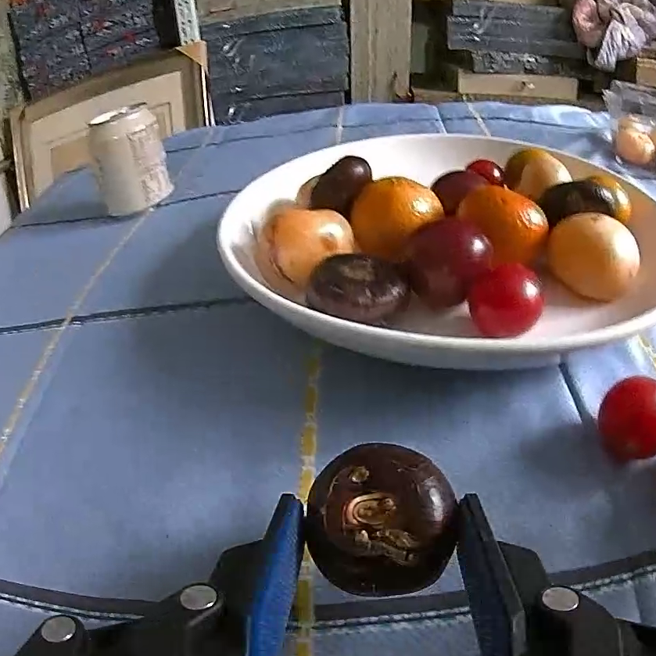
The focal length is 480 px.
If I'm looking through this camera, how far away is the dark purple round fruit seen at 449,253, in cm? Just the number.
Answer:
19.5
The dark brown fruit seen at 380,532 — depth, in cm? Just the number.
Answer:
11.1
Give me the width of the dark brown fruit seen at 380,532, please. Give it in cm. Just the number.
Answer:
3.6
